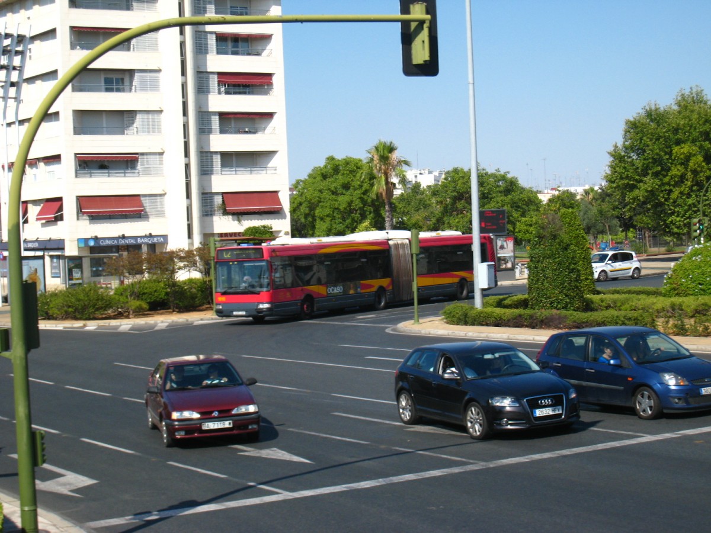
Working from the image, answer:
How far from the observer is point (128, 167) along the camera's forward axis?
59.5 meters

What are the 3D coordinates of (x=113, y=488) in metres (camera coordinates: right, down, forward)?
(-3.15, 2.89, 11.04)

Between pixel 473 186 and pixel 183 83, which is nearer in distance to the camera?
pixel 473 186

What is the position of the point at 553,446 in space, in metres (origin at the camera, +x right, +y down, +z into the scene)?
(2.85, 2.59, 12.21)

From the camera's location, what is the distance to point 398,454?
40.2 ft

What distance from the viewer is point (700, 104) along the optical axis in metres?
72.1

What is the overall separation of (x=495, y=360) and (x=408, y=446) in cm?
210

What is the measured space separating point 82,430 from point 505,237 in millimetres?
59931

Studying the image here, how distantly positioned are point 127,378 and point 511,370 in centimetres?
1211

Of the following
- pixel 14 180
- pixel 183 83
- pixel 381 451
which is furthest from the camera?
pixel 183 83

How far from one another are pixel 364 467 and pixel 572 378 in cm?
517

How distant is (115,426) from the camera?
15.7 meters

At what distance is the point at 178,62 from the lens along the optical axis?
59.2 metres

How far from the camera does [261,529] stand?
8680mm

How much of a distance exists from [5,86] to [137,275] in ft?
51.5

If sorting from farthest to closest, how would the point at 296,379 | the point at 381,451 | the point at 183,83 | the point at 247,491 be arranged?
the point at 183,83 > the point at 296,379 > the point at 381,451 > the point at 247,491

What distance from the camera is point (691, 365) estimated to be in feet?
45.3

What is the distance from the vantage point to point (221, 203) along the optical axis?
61.7 metres

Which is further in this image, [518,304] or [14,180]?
[518,304]

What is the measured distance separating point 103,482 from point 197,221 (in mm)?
50402

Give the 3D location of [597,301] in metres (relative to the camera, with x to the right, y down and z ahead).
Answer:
(8.44, 1.21, 29.56)

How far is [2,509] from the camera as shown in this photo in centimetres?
845
